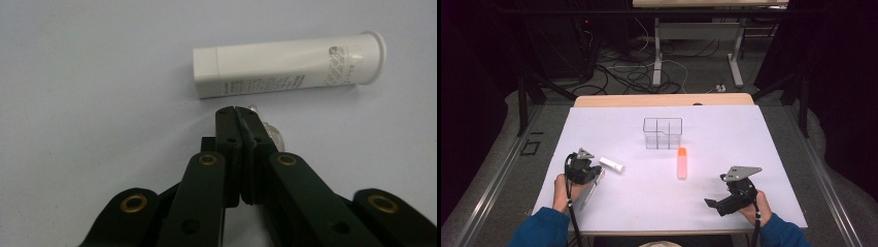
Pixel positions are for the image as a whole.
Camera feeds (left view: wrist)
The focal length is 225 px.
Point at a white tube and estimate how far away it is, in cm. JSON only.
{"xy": [288, 64], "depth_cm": 10.4}
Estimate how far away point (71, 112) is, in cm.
12.0
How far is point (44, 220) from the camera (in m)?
0.101
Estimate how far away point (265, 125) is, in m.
0.114
